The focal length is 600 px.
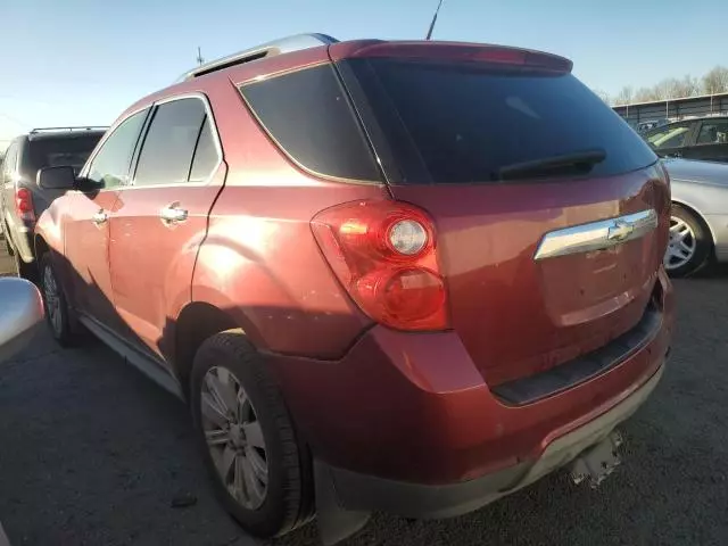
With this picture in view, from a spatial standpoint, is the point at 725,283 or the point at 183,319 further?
the point at 725,283

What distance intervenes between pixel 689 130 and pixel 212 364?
7.86 m

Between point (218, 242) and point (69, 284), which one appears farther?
point (69, 284)

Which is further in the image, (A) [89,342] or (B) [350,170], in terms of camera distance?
(A) [89,342]

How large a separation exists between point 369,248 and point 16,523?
6.42 feet

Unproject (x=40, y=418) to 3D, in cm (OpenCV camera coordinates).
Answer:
(-184, 82, 339)

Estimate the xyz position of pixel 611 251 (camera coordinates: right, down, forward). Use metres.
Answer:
(0.84, -0.07, 2.03)

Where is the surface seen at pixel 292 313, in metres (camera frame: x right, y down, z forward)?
(-0.22, 0.12, 1.81)

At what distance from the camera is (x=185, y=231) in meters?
2.39

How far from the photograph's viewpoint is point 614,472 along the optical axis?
8.54 feet

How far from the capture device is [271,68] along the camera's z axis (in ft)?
7.29

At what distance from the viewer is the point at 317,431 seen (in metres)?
1.82

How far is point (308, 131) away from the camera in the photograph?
1968 mm

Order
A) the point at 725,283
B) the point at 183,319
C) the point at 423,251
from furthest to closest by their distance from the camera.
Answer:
the point at 725,283 → the point at 183,319 → the point at 423,251

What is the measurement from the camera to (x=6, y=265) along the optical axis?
323 inches

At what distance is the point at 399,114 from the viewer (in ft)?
6.08

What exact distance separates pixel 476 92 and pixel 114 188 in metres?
2.18

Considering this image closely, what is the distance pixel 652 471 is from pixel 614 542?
56 cm

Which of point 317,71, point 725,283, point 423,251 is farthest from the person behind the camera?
point 725,283

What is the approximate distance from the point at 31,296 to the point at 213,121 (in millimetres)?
1167

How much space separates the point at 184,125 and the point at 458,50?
51.8 inches

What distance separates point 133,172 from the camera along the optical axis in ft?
10.5

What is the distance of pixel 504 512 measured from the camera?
2.38 m
